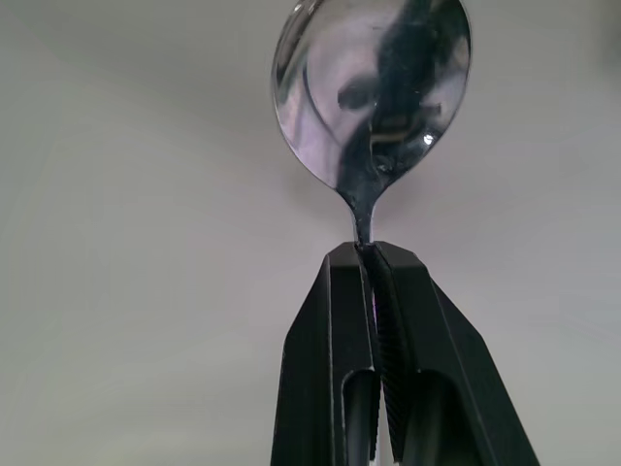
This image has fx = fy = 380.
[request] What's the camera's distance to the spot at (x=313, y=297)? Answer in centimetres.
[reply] 7.2 centimetres.
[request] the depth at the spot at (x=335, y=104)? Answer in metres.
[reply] 0.090 metres.
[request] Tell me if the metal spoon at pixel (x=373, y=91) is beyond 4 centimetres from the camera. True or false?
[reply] True.
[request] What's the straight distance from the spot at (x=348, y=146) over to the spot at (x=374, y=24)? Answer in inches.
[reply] 1.1 inches.
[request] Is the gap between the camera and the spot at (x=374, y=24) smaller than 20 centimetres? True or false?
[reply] True.
